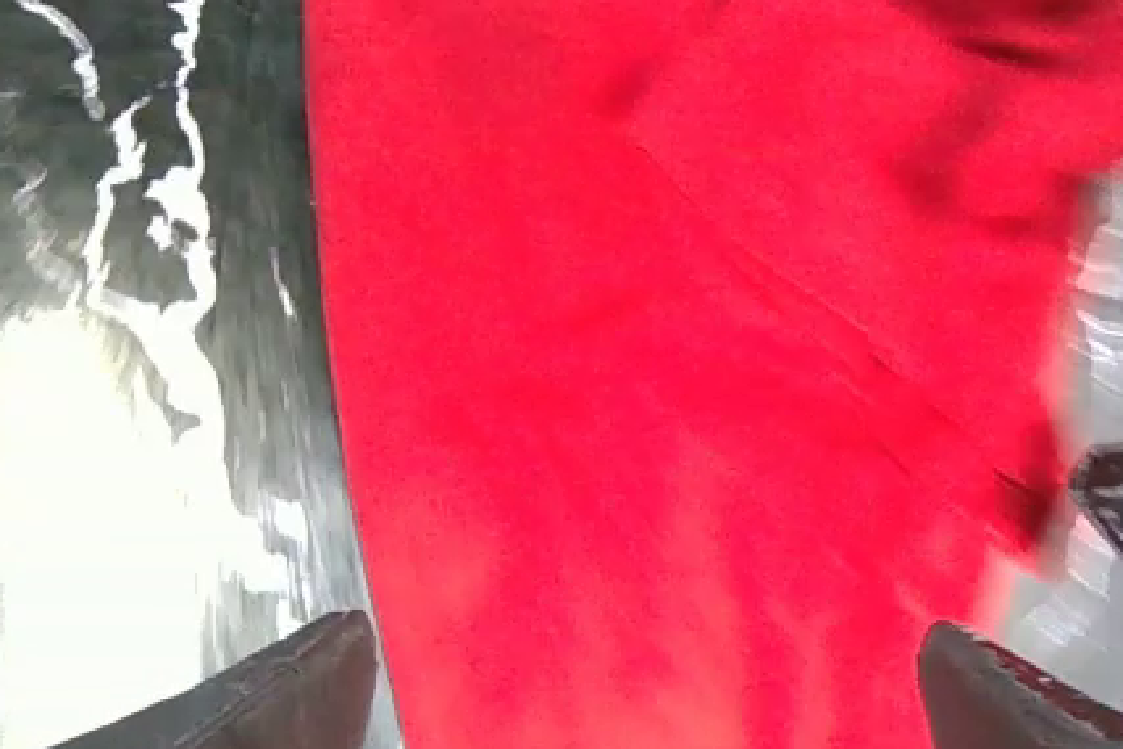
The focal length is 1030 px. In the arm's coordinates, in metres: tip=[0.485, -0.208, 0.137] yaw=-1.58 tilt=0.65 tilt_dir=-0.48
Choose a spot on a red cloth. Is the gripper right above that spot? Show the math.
Red cloth: pixel (706, 164)
Spot straight below the gripper: (501, 458)
Error right in the image ≈ 0.047 m
Error up in the image ≈ 0.069 m
Image right, in the arm's axes = (cos(yaw), sin(yaw)) = (cos(-1.58), sin(-1.58)) = (-0.009, -1.000)
Image up, in the arm's axes = (-sin(yaw), cos(yaw)) = (1.000, -0.009)
Move = error right × image right + error up × image up = 0.047 × (-0.009, -1.000) + 0.069 × (1.000, -0.009) = (0.069, -0.048) m
Target = tip + move = (0.485, -0.208) + (0.069, -0.048) = (0.554, -0.256) m
Length of the move = √(0.069² + (-0.048)²) = 0.084 m
Lined up (within 0.02 m)? 0.084 ≥ 0.02, so no
